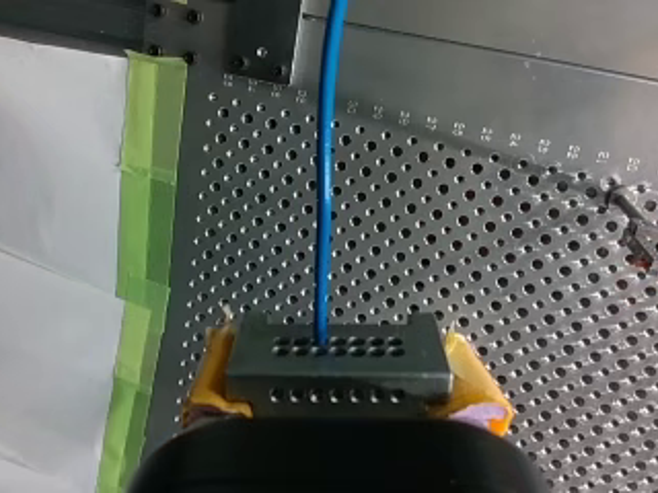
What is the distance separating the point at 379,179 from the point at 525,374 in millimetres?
192

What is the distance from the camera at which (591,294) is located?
18.01 inches

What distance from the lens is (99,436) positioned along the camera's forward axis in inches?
24.20

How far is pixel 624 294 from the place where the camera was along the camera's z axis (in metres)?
0.452

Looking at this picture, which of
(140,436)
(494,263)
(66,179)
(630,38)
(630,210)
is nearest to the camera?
(630,38)

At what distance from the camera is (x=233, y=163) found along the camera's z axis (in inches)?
19.58

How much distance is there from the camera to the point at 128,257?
547 mm

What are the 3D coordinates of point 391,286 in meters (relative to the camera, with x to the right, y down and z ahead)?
(0.050, 0.032, 0.494)

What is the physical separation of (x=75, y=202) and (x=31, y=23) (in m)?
0.148

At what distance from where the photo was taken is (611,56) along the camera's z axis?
41.2cm

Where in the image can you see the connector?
(340, 362)

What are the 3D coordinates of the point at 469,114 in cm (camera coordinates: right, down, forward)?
(10.0, -9.4, 44.3)

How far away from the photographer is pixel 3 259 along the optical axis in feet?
1.923

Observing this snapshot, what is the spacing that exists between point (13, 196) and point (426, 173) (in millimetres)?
371

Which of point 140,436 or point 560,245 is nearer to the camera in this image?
point 560,245

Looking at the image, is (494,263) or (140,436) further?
(140,436)

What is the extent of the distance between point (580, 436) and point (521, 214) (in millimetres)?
190

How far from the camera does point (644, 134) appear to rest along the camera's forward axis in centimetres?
42.0
